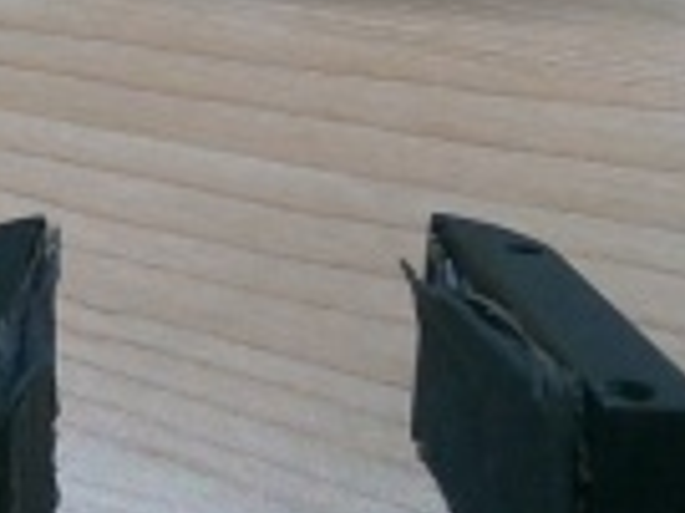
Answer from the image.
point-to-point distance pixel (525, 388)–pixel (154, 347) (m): 0.08
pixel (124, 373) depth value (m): 0.15
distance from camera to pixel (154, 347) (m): 0.16
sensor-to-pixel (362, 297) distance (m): 0.16
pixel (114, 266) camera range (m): 0.17
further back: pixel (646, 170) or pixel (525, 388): pixel (646, 170)
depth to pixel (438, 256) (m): 0.10
